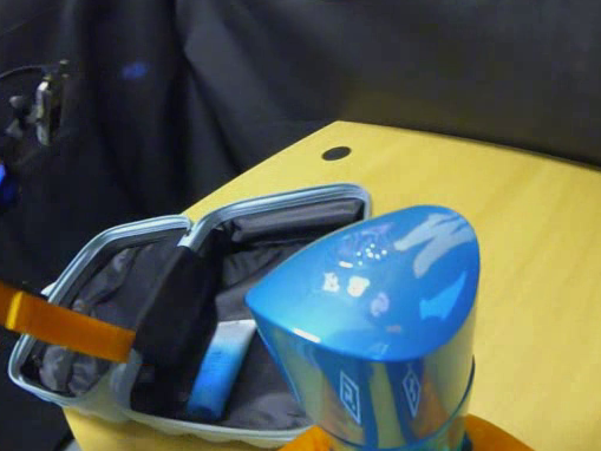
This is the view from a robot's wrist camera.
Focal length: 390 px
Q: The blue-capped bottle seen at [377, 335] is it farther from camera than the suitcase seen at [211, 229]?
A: No.
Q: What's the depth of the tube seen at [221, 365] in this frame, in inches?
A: Close to 13.5 inches.
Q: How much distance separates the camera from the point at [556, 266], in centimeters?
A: Roughly 33.2 centimeters from the viewpoint.
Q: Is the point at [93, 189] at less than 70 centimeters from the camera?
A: No.
